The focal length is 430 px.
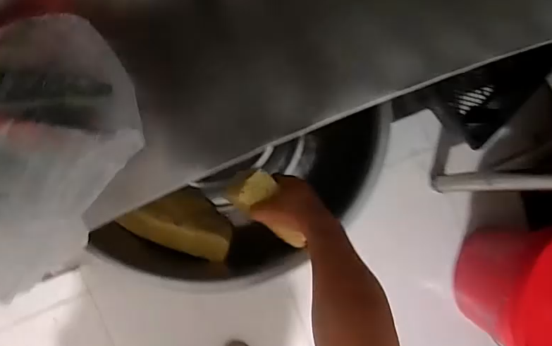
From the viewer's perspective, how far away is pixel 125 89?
39.6cm

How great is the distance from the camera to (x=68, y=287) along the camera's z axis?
1012 mm

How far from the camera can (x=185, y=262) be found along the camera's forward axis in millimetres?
794

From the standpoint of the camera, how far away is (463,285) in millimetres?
1023

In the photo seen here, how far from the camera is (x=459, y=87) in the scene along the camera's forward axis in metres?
0.921

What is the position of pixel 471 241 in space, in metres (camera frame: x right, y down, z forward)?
(0.509, 0.138, 1.026)

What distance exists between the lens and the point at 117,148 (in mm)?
352

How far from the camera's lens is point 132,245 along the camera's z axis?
798mm

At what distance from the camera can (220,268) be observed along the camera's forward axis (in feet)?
2.563

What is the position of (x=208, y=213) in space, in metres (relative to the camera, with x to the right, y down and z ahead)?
(-0.129, 0.078, 0.818)

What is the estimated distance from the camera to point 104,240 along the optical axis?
809 mm

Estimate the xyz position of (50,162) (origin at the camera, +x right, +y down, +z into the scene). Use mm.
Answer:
(-177, -14, 314)
